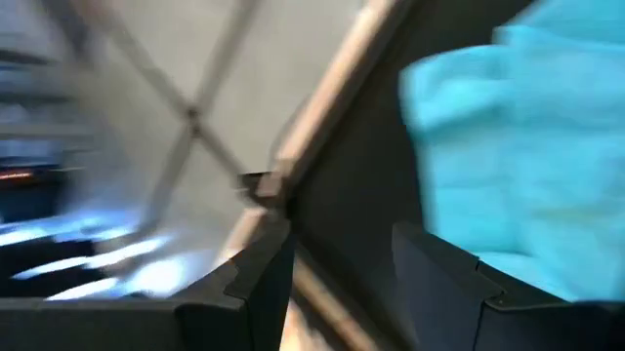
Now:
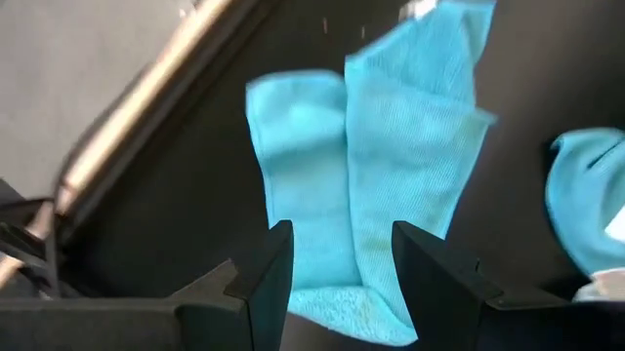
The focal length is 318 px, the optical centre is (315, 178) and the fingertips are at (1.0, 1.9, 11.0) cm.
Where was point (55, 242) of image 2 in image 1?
[284, 195]
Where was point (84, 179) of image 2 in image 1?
[295, 155]
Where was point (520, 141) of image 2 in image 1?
out of view
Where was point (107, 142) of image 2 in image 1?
[303, 133]
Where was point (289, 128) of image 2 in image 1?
[446, 101]
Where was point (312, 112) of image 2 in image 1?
[468, 84]
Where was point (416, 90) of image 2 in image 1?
[593, 42]
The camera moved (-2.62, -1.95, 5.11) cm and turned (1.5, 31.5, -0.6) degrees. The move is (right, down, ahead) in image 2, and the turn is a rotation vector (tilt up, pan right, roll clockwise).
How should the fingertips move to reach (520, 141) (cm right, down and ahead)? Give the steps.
Same point in image 1: out of view, so can't triangulate
Depth by eye ≈ 26.5 cm
Right of the camera ≈ 17.3 cm
Down from the camera ≈ -3.1 cm
From the fingertips = (right, down, depth) - fingertips = (17.3, -3.1, 26.5) - (1.0, 1.9, 11.0) = (16.3, -5.0, 15.5) cm
If I closed now, would that point be between the fingertips? no
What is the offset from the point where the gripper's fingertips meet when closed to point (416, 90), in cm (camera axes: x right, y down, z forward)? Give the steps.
Same point in image 1: (593, 42)
Lens distortion: small
Corrected for the turn = (593, 42) rotated by (-1.5, -31.5, 0.6) degrees = (369, 84)
Shift in x = 369 - 416 = -47 px
Pixels from centre = 369 - 315 = 54 px
Depth = (focal length × move right - pixels from centre × move ahead) / shift = (318 × (-2.62) - 54 × 5.11) / (-47) = (-833.16 - 275.94) / (-47) = -1109.1 / (-47) = 23.6 cm
Right of the camera ≈ 7.6 cm
Down from the camera ≈ -6.7 cm
From the fingertips = (right, down, depth) - fingertips = (7.6, -6.7, 23.6) - (1.0, 1.9, 11.0) = (6.6, -8.6, 12.6) cm
If I closed now, would that point be between the fingertips? no
